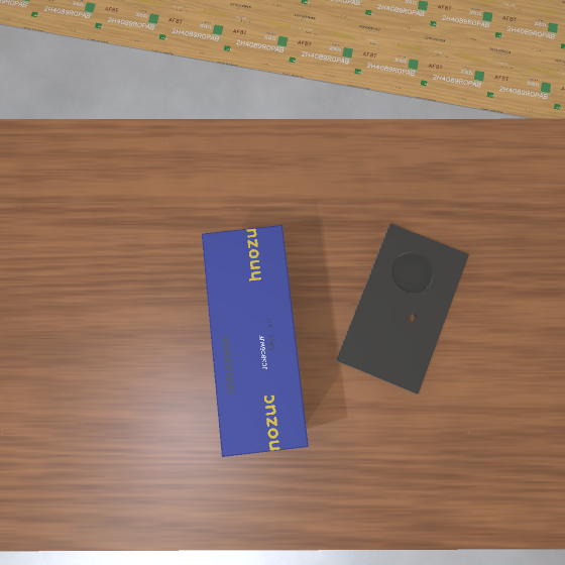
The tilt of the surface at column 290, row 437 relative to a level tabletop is 0 deg.
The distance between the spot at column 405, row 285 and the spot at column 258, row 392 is 15.9 centimetres.
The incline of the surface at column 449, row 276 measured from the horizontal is 0 deg.
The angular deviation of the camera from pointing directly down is 10 deg.
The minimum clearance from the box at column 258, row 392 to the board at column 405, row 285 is 3.0 centimetres.
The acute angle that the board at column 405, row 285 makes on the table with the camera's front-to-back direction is 21 deg.
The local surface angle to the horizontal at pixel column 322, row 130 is 0 deg.
